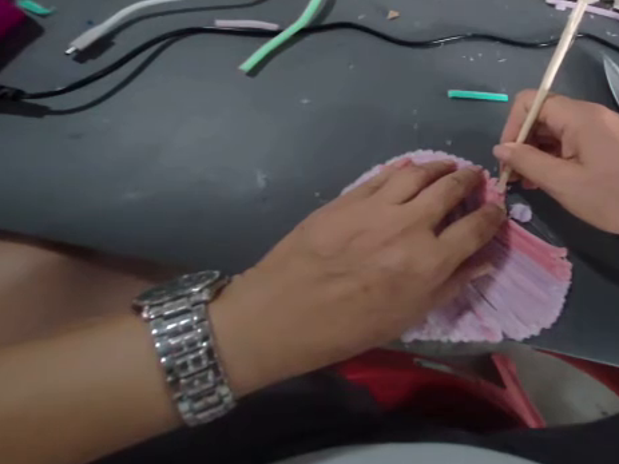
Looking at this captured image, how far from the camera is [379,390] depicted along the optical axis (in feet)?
1.593

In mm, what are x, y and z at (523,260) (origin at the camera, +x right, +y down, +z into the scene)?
(124, 28, 255)

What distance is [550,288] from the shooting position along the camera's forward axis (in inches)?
9.79

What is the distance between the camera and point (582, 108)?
175 mm

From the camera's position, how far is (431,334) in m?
0.261

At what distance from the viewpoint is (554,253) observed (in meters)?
0.252

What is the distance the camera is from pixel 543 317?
24.8cm

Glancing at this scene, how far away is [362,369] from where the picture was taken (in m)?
0.525

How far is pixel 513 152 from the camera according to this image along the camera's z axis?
0.216 m

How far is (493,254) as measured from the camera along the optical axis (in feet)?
0.847
